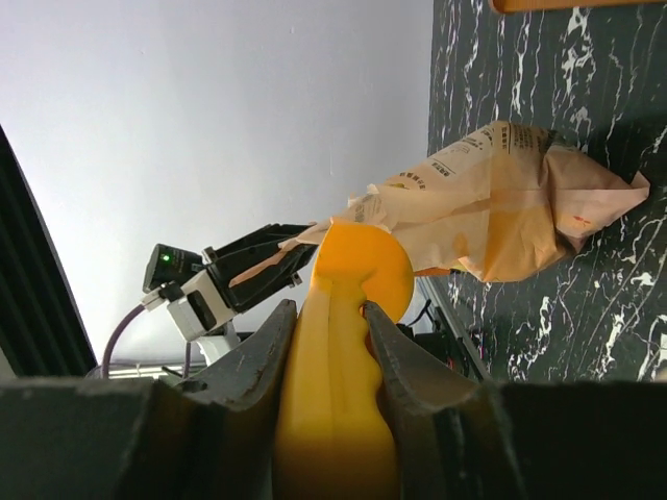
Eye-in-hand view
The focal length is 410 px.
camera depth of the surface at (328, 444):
76 mm.
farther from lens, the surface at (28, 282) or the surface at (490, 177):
The surface at (28, 282).
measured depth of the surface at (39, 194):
958 mm.
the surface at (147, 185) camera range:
952 mm.
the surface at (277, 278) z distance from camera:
436 mm.
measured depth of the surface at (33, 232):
2061 mm.
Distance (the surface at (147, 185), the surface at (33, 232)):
1567 mm.
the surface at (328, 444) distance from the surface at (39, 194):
1145 mm.
